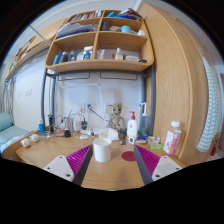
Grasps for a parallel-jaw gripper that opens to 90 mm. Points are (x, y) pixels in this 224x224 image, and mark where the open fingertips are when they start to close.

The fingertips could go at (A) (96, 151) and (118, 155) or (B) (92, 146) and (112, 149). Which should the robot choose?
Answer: B

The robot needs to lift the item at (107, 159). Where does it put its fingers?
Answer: [[92, 147], [112, 147]]

